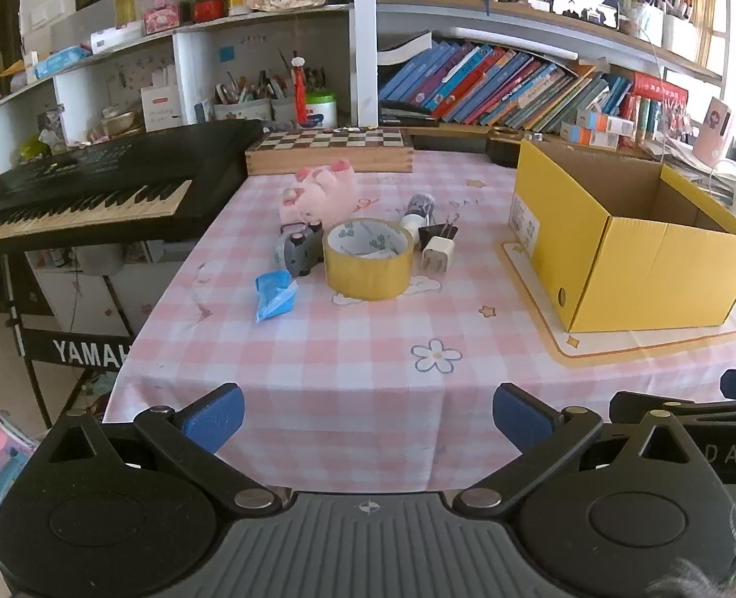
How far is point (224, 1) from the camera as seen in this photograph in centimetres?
59.2

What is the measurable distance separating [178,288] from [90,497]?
36.1cm

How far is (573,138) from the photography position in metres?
0.73

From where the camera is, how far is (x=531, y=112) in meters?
0.76

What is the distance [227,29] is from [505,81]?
72.7cm

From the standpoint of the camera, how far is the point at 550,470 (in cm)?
6.6

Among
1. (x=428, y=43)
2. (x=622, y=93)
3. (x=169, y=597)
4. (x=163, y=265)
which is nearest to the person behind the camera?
(x=169, y=597)

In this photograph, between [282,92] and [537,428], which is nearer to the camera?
[537,428]

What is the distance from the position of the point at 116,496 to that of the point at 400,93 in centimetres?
85.1

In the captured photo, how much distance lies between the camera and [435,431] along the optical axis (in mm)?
307

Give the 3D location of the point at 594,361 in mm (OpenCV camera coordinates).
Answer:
(194, 54, 288)

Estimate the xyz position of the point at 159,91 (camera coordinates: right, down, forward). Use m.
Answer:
(-0.499, -0.498, 0.732)

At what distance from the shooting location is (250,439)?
320 millimetres

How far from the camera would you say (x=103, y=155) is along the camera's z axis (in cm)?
68.0

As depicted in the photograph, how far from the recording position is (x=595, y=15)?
1.778 ft

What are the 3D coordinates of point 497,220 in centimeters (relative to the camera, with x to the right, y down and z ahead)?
(17.2, -10.4, 48.6)

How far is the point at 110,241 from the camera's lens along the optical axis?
52.0cm

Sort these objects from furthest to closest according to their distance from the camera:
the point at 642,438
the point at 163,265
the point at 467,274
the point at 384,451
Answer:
the point at 163,265 → the point at 467,274 → the point at 384,451 → the point at 642,438

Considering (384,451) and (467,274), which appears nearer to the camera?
(384,451)

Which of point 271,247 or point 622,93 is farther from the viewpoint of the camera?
point 622,93

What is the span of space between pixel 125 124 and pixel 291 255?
32.74 inches

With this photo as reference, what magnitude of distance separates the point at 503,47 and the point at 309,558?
0.90 m

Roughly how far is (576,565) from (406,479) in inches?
14.02
